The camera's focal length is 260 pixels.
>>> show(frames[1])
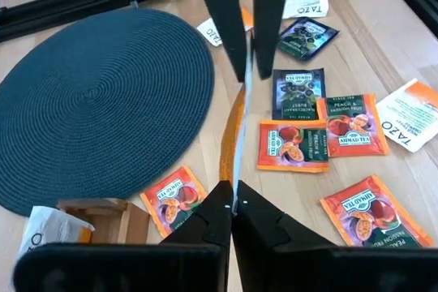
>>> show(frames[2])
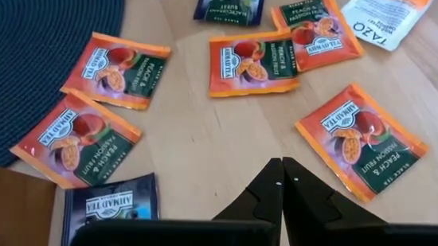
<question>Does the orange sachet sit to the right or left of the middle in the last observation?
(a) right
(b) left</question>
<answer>(a)</answer>
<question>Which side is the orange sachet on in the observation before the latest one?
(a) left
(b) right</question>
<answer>(b)</answer>
